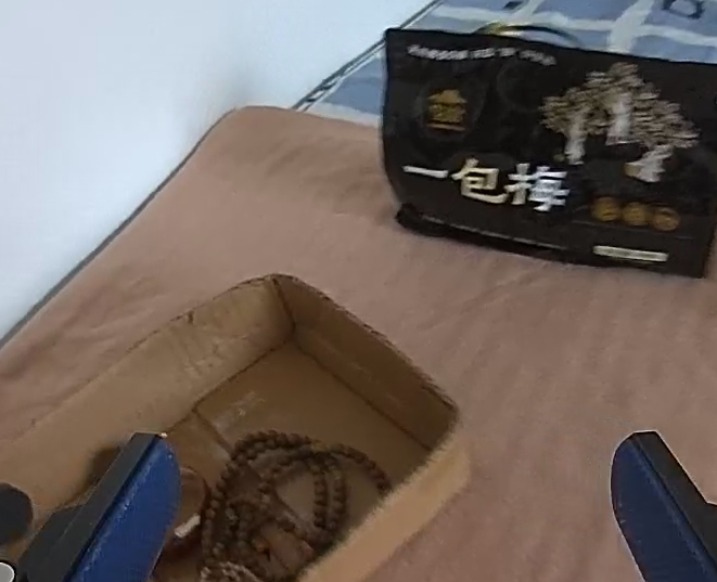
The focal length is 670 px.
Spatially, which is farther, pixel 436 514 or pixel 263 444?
pixel 263 444

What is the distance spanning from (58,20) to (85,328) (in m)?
0.244

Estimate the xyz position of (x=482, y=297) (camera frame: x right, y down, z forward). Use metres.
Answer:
(0.082, 0.005, 0.437)

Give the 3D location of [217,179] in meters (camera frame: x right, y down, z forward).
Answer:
(-0.127, -0.100, 0.587)

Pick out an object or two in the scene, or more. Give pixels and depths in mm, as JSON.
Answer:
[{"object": "open brown cardboard box", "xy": [365, 364], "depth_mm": 374}]

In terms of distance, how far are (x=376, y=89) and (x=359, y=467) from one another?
0.468 meters

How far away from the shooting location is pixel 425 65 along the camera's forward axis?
0.416 metres

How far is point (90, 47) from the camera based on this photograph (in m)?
0.494

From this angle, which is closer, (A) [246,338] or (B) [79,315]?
(A) [246,338]

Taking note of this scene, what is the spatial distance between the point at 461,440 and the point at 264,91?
0.496 meters

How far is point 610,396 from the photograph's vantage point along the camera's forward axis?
362 mm

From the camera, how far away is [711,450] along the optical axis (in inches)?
12.68

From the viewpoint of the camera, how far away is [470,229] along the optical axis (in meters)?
0.470

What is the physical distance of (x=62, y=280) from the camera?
53.9 centimetres

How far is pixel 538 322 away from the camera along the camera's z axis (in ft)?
1.355

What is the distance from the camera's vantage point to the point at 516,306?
427 millimetres

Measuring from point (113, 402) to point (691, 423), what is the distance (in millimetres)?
330

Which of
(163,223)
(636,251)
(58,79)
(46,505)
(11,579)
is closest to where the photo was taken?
(11,579)
